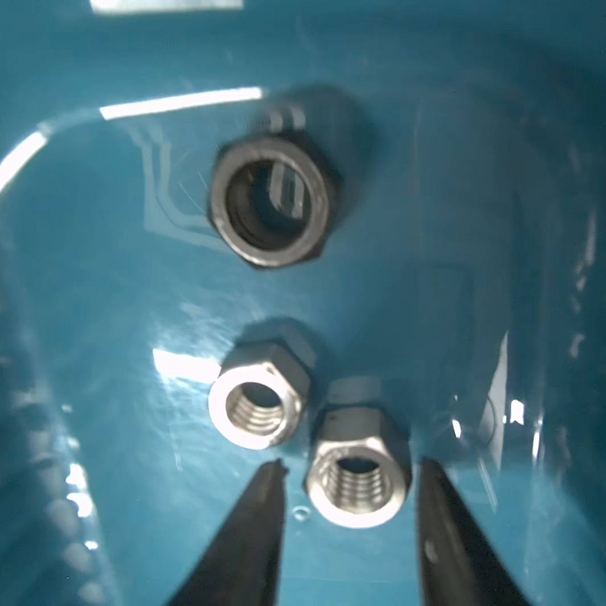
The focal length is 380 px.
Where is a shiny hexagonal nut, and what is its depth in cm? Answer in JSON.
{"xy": [353, 437], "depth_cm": 9.0}
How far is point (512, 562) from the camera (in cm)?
10.7
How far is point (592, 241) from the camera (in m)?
0.08
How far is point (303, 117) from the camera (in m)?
0.08
